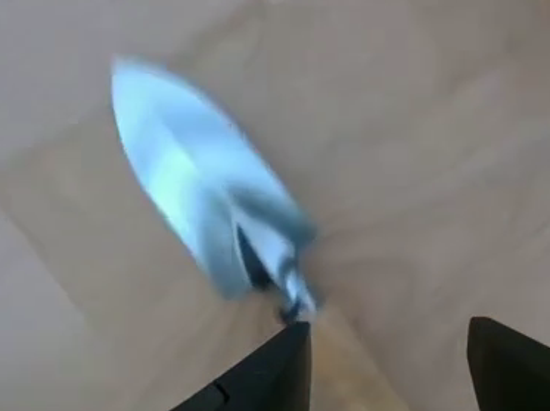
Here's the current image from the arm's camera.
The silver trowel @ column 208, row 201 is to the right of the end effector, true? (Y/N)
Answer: N
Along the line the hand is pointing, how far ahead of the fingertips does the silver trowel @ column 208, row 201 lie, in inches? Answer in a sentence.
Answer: Projected onto the approach axis, the distance from the fingertips to the silver trowel @ column 208, row 201 comes to 1.0 in.
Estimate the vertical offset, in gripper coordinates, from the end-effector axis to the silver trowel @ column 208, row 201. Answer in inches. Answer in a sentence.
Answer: In gripper coordinates, the vertical correction needed to align with the silver trowel @ column 208, row 201 is 1.0 in up.
